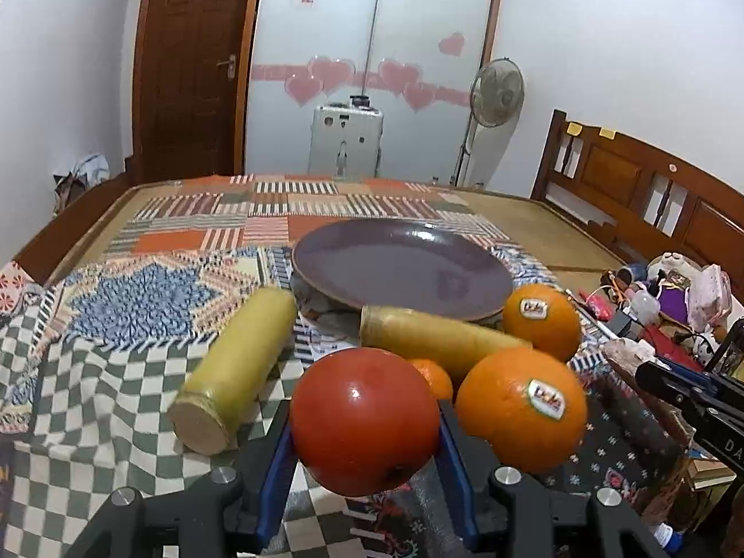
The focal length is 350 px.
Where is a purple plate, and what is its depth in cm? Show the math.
Position in the image: (422, 267)
Opposite edges: (292, 254), (511, 279)
Size in the image = sqrt((511 - 292)^2 + (279 - 254)^2) = 220 px
True size: about 19.6 cm
Distance = focal length * true size / size in the image = 350 * 19.6 / 220 = 31.2 cm
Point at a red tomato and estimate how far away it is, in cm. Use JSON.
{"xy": [365, 414], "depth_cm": 9.0}
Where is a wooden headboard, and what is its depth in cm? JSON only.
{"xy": [615, 171], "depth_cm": 112.2}
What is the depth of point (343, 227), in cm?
35.8
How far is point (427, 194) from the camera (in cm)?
130.0
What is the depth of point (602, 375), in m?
0.241
